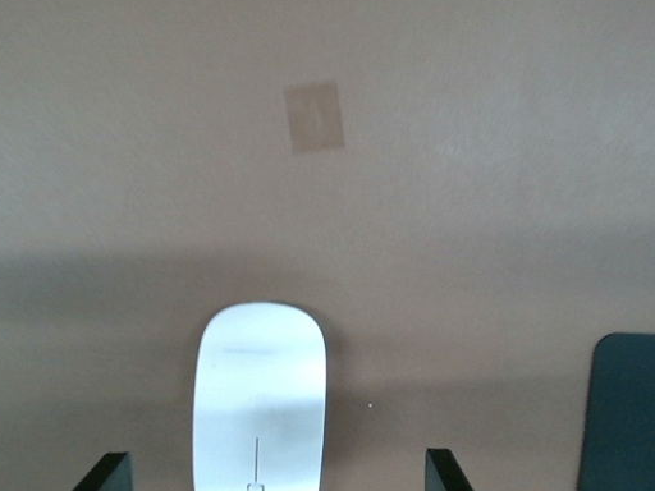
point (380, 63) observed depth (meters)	0.23
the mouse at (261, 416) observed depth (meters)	0.22
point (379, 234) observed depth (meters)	0.23
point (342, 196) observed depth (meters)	0.23
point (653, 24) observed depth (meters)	0.23
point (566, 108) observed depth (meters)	0.23
